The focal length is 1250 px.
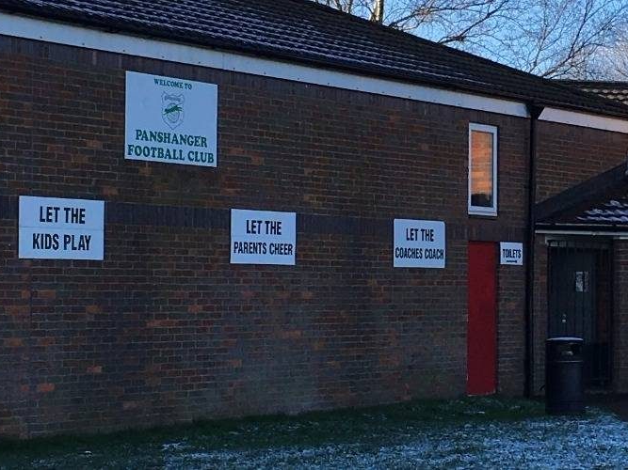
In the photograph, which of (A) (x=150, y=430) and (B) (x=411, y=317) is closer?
(A) (x=150, y=430)

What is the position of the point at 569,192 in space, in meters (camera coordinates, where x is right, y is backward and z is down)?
(3.75, -18.56, -0.63)

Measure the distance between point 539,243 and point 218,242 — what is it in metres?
5.84

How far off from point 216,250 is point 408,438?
2.96 m

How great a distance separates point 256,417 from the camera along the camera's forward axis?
14259mm

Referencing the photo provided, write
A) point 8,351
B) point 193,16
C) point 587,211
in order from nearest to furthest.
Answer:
point 8,351
point 193,16
point 587,211

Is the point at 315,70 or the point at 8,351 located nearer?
the point at 8,351

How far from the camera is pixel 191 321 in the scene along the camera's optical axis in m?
13.7

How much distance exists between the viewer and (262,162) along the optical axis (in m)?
14.5

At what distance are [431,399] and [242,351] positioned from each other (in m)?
3.38

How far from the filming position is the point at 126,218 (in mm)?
13060

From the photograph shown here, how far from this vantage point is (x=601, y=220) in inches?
715

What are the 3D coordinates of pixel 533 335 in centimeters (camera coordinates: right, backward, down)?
(310, -1782, 142)

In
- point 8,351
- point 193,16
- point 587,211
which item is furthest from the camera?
point 587,211

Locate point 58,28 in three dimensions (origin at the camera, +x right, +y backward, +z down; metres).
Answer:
(-2.55, -12.41, -2.06)

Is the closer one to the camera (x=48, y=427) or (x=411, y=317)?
(x=48, y=427)

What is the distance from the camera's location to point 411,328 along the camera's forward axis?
1631 centimetres

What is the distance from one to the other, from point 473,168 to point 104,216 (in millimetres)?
6284

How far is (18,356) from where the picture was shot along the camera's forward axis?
12.1 m

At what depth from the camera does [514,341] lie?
58.1 ft

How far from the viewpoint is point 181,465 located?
11.2m

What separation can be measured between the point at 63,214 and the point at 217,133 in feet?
7.39

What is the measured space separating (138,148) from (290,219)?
236 cm
